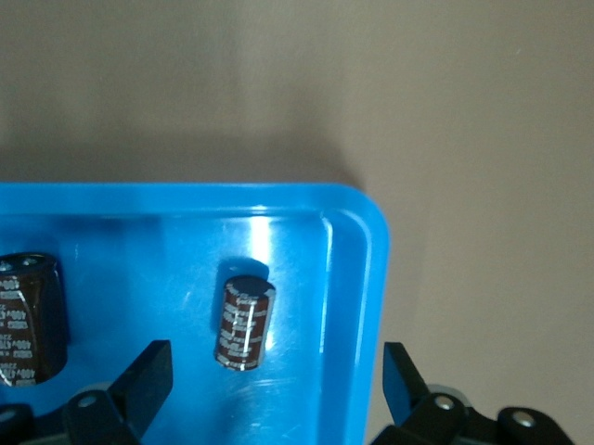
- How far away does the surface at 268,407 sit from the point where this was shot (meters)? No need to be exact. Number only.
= 0.25
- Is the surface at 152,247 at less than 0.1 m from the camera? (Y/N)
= N
